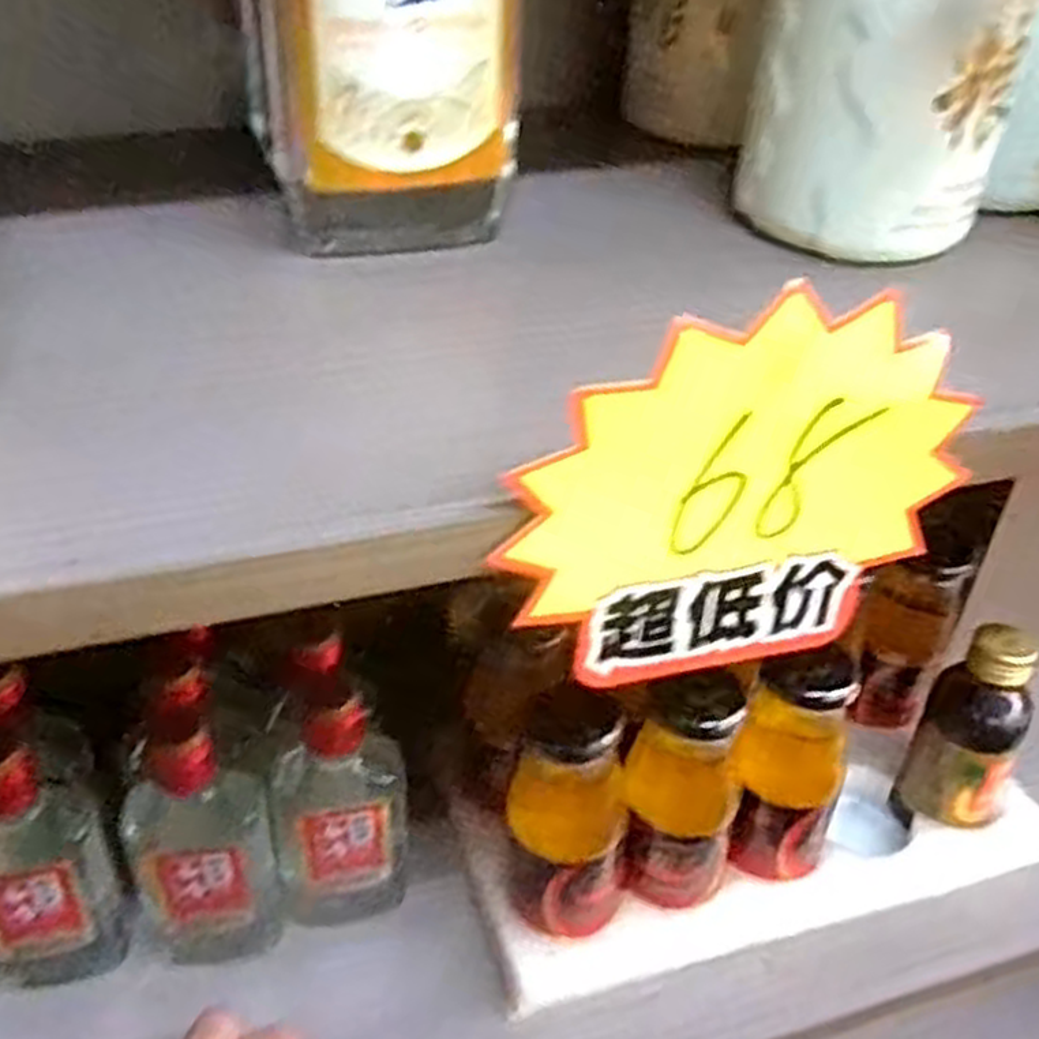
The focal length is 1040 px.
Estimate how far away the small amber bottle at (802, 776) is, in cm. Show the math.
Edge pixels: (809, 650), (773, 882)
True size ≈ 10.6 cm
Apparent size = √((809 - 773)² + (882 - 650)²) = 235 px
Distance = focal length × true size / apparent size = 1040 × 10.6 / 235 = 46.9 cm
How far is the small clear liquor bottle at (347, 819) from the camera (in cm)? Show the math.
Edge pixels: (338, 683), (354, 920)
True size ≈ 10.8 cm
Apparent size = √((354 - 338)² + (920 - 683)²) = 238 px
Distance = focal length × true size / apparent size = 1040 × 10.8 / 238 = 47.2 cm
